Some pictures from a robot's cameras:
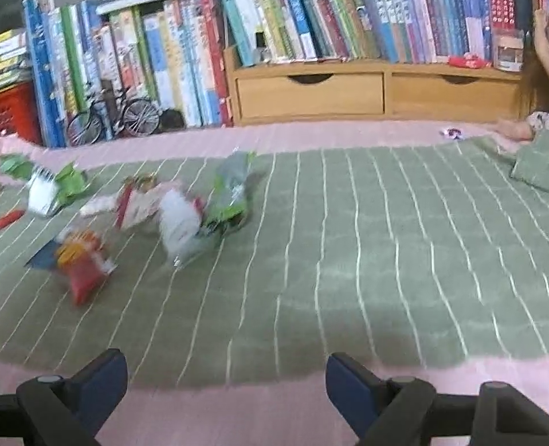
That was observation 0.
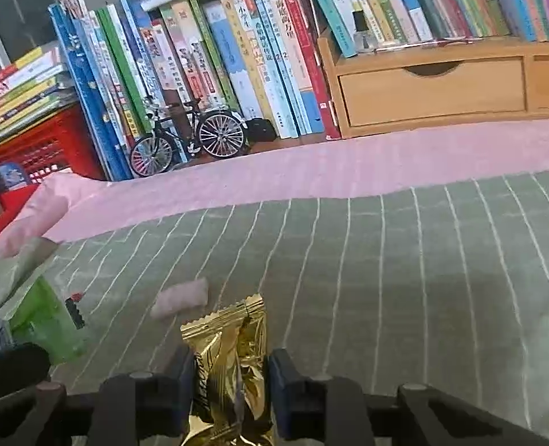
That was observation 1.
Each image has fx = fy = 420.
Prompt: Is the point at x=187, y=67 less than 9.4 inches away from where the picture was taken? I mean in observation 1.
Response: no

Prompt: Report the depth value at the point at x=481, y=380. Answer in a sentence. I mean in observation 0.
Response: The distance between the lens and the point at x=481, y=380 is 8.3 inches.

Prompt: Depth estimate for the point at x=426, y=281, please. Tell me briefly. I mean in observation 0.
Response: The point at x=426, y=281 is at a depth of 11.5 inches.

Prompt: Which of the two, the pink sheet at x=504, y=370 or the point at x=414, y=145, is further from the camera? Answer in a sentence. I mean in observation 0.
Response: Looking at the pink sheet at x=504, y=370 and the point at x=414, y=145, the one further back is the point at x=414, y=145.

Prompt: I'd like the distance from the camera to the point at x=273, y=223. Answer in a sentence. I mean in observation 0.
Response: The z-distance from the camera to the point at x=273, y=223 is 14.9 inches.

